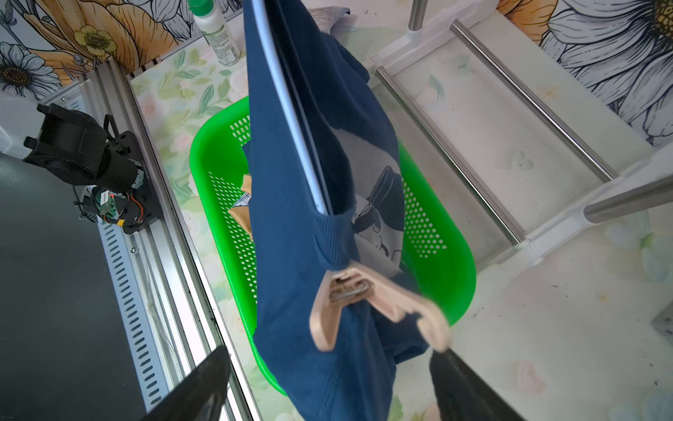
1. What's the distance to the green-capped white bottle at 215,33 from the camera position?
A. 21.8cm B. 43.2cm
B.
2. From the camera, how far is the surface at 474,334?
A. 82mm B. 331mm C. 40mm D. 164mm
B.
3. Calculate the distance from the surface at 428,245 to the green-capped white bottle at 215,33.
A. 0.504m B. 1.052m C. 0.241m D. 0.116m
A.
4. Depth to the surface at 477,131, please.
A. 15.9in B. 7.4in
A.
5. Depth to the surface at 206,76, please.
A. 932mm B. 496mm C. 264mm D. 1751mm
B.
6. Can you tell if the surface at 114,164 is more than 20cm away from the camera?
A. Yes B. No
A.
